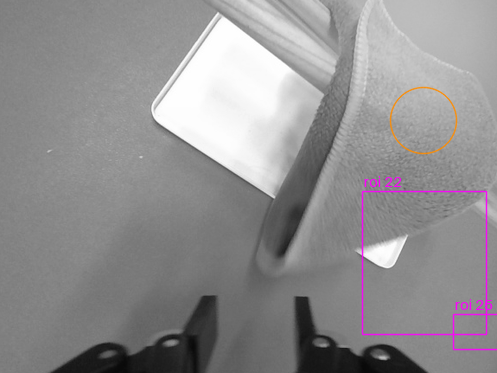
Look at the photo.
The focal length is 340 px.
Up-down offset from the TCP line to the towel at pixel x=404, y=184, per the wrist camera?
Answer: Up by 65 mm
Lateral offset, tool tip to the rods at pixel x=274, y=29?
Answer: Right by 9 mm
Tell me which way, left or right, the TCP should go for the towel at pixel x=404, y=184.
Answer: Right
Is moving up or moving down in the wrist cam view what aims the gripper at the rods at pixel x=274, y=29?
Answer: Up
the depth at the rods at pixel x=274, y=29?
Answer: 131 mm
